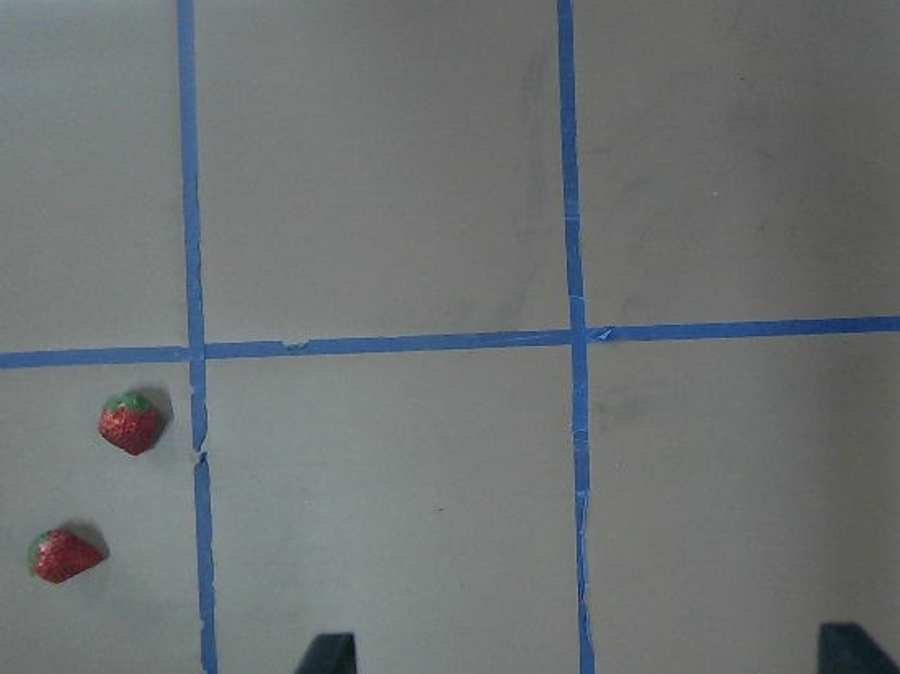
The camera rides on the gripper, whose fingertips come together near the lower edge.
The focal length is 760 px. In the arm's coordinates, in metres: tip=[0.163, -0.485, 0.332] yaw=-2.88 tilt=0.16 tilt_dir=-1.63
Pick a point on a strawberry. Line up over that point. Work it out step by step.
Strawberry: pixel (59, 554)
Where the gripper would land: (525, 486)
Gap right in the image ≈ -0.283 m
Gap up in the image ≈ -0.031 m
Image right, in the arm's axes = (cos(yaw), sin(yaw)) = (cos(-2.88), sin(-2.88)) = (-0.966, -0.259)
Image up, in the arm's axes = (-sin(yaw), cos(yaw)) = (0.259, -0.966)
Move = gap right × image right + gap up × image up = -0.283 × (-0.966, -0.259) + (-0.031) × (0.259, -0.966) = (0.265, 0.103) m
Goal = tip + move = (0.163, -0.485) + (0.265, 0.103) = (0.428, -0.382) m
Distance to move = √(0.265² + 0.103²) = 0.284 m
Already lined up (within 0.02 m)? 0.284 ≥ 0.02, so no
